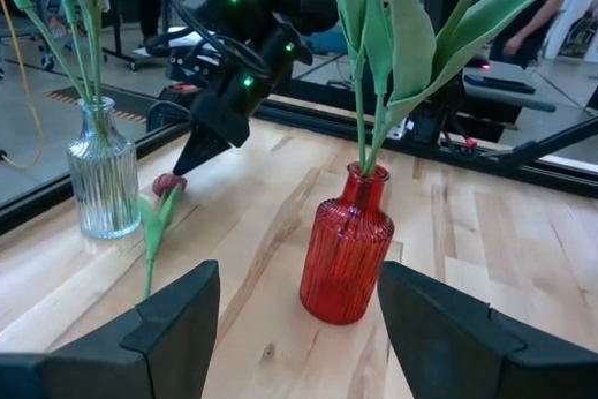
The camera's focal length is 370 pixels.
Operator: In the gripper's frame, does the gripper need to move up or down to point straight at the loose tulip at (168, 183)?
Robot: down
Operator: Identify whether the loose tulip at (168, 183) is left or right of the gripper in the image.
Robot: left
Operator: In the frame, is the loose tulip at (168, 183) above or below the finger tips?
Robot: above
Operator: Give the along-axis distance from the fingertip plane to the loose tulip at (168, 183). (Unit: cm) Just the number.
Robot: 32
